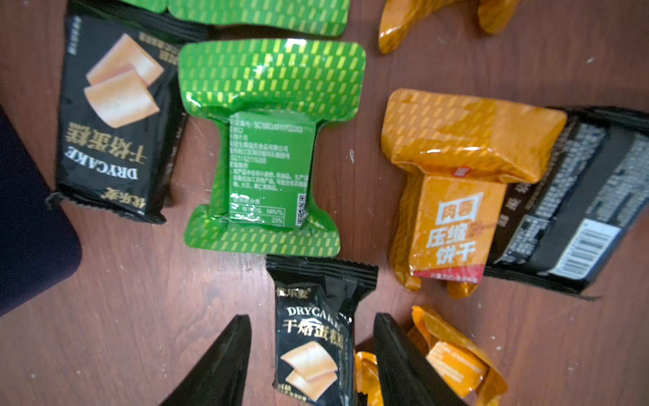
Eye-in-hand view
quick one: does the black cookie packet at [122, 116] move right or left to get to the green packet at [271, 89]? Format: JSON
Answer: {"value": "right"}
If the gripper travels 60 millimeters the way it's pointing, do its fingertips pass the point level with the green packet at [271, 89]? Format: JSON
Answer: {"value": true}
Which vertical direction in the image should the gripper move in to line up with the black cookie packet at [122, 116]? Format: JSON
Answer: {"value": "up"}
